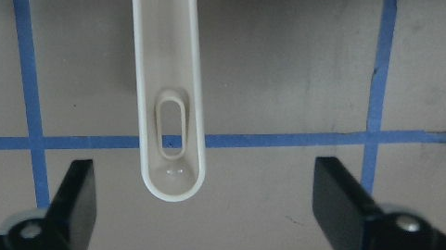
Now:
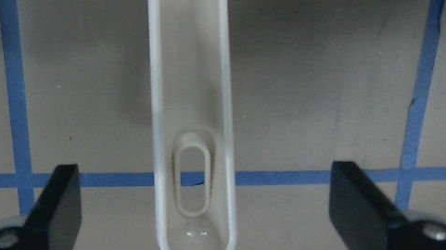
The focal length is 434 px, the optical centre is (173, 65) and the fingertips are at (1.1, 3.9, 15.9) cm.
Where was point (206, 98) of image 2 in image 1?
[181, 61]
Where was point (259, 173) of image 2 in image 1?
[239, 136]
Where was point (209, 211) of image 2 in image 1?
[185, 155]
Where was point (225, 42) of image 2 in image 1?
[194, 12]
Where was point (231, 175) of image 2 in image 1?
[201, 122]
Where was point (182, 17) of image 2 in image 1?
out of view
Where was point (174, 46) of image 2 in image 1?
[152, 17]
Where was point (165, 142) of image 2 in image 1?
[147, 96]
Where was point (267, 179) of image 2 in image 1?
[247, 141]
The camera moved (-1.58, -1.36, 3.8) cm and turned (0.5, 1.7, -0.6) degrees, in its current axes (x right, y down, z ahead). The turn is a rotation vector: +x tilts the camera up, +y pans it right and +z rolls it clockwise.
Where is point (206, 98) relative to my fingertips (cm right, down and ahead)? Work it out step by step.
In image 1: (181, 61)
Lens distortion: small
Without the rotation = (181, 61) rotated by (-0.5, -1.7, 0.6) degrees = (168, 65)
Disparity in x = 168 − 206 = -38 px
Pixels from centre = 168 − 173 = -5 px
Depth = (focal length × move right − pixels from centre × move ahead) ÷ disparity = (434 × (-1.58) − (-5) × 3.8) ÷ (-38) = (-685.72 − (-19)) ÷ (-38) = -666.72 ÷ (-38) = 17.5 cm
Right of the camera = (x − centre x) × depth ÷ focal length = (206 − 173) × 17.5 ÷ 434 = 1.3 cm
Down from the camera = (y − centre y) × depth ÷ focal length = (98 − 65) × 17.5 ÷ 434 = 1.3 cm
Offset = (right, down, depth) − fingertips = (1.3, 1.3, 17.5) − (1.1, 3.9, 15.9) = (0.2, -2.6, 1.6) cm
Would the fingertips close on that exact spot? no
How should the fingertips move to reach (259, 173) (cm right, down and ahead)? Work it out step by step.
In image 1: (239, 136)
Lens distortion: small
Without the rotation = (239, 136) rotated by (-0.5, -1.7, 0.6) degrees = (225, 140)
Disparity in x = 225 − 259 = -34 px
Pixels from centre = 225 − 173 = 52 px
Depth = (focal length × move right − pixels from centre × move ahead) ÷ disparity = (434 × (-1.58) − 52 × 3.8) ÷ (-34) = (-685.72 − 197.6) ÷ (-34) = -883.32 ÷ (-34) = 26.0 cm
Right of the camera = (x − centre x) × depth ÷ focal length = (259 − 173) × 26.0 ÷ 434 = 5.2 cm
Down from the camera = (y − centre y) × depth ÷ focal length = (173 − 65) × 26.0 ÷ 434 = 6.5 cm
Offset = (right, down, depth) − fingertips = (5.2, 6.5, 26.0) − (1.1, 3.9, 15.9) = (4.1, 2.6, 10.1) cm
Would the fingertips close on that exact spot? no
